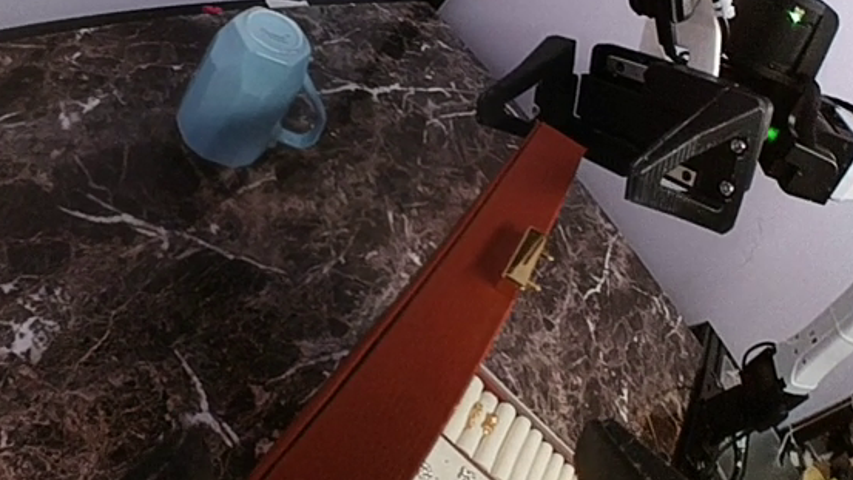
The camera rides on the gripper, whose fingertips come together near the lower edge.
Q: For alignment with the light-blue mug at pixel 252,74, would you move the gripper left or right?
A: left
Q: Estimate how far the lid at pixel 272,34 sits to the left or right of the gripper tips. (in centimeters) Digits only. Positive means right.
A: -8.5
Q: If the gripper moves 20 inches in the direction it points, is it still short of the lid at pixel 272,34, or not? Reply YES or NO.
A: NO
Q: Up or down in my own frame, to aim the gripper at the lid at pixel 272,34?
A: up
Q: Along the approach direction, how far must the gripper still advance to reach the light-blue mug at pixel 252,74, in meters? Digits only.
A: 0.287
